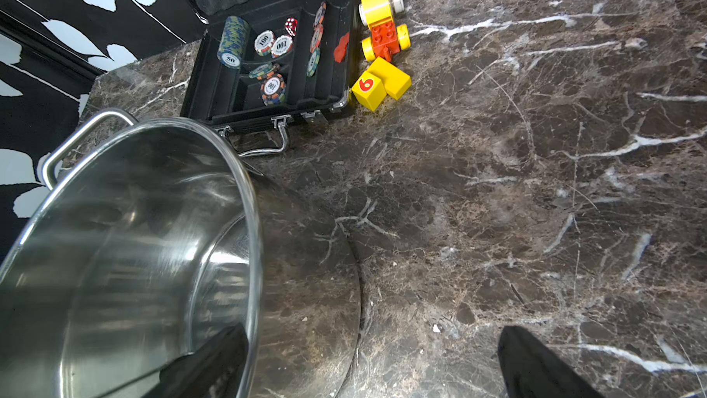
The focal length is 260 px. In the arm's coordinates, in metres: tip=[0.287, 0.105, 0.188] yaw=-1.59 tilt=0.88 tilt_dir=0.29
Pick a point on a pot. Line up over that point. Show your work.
Pot: at (167, 246)
Spot straight below the gripper: (433, 311)
Gap right in the image ≈ -0.282 m
Gap up in the image ≈ 0.058 m
Image right, in the arm's axes = (cos(yaw), sin(yaw)) = (cos(-1.59), sin(-1.59)) = (-0.019, -1.000)
Image up, in the arm's axes = (-sin(yaw), cos(yaw)) = (1.000, -0.019)
Move = gap right · image right + gap up · image up = -0.282 · (-0.019, -1.000) + 0.058 · (1.000, -0.019) = (0.063, 0.281) m
New position = tip + move = (0.287, 0.105) + (0.063, 0.281) = (0.350, 0.386) m
Length of the move = √(0.063² + 0.281²) = 0.288 m
Lined up before moving (within 0.02 m)? 0.288 ≥ 0.02, so no
